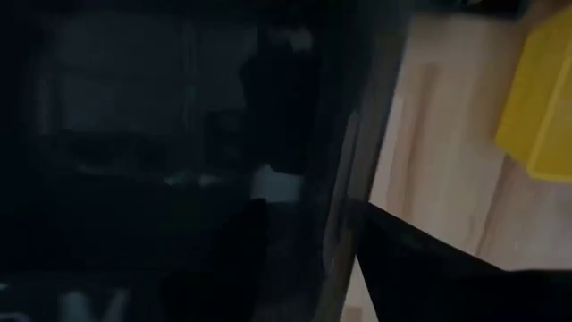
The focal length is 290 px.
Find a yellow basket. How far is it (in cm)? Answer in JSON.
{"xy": [534, 128], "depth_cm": 18.5}
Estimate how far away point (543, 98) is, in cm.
18.2
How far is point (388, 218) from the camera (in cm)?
8.8
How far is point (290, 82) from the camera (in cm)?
13.2
